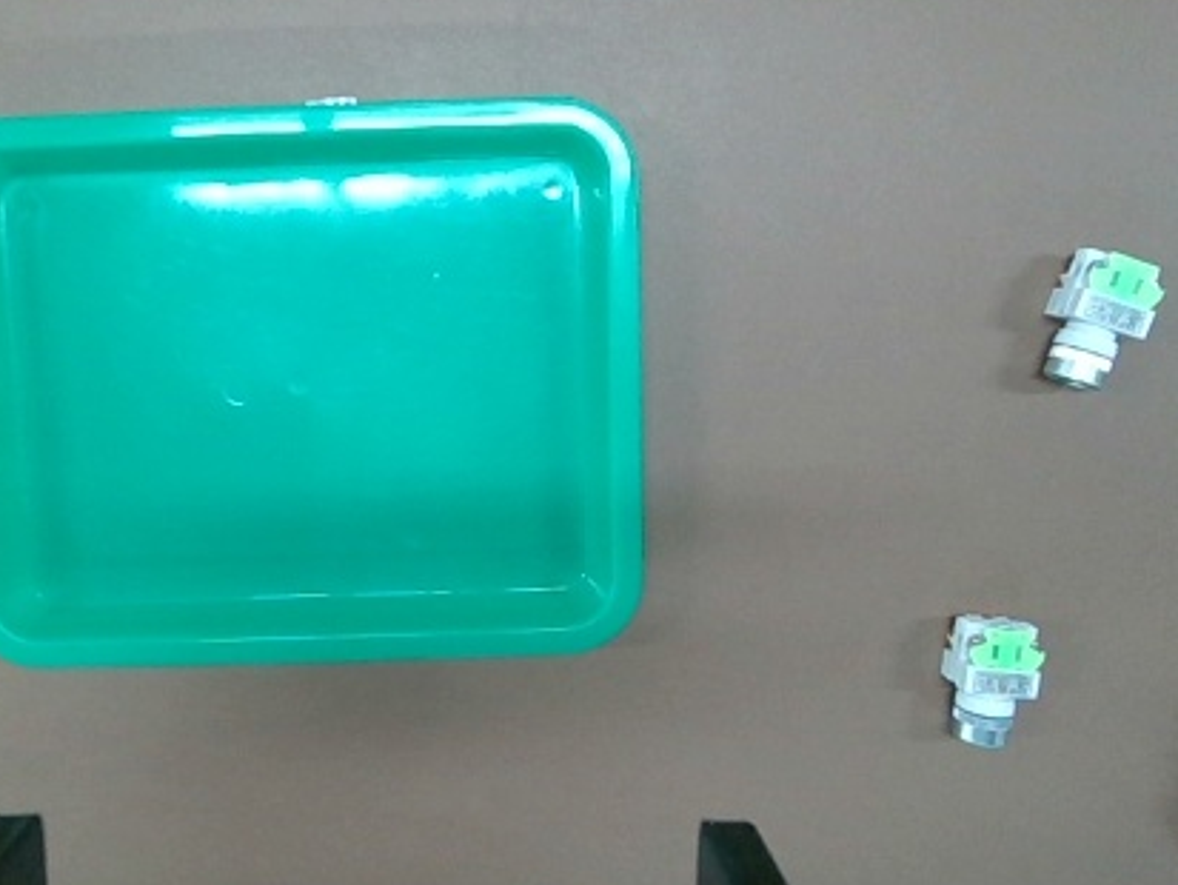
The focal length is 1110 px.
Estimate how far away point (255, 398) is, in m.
0.554
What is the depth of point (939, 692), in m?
0.573
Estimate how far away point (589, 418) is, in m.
0.548
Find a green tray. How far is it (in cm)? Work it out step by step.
Pixel: (295, 369)
Edge pixels: (280, 110), (290, 661)
Apparent size = sqrt((290 - 280)^2 + (661 - 110)^2) = 551 px
Real size ≈ 26.2 cm
Depth = focal length * real size / apparent size = 1110 * 26.2 / 551 = 52.8 cm
